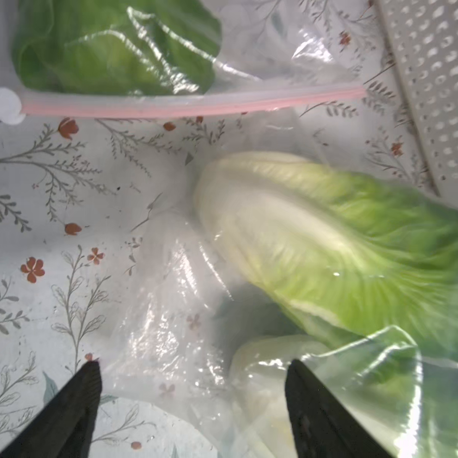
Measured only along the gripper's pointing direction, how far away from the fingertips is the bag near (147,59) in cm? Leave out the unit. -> 10.3
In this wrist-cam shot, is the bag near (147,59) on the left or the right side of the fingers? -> left
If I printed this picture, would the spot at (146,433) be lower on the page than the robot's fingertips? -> yes
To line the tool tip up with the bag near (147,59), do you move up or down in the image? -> up
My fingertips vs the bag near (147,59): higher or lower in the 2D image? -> lower
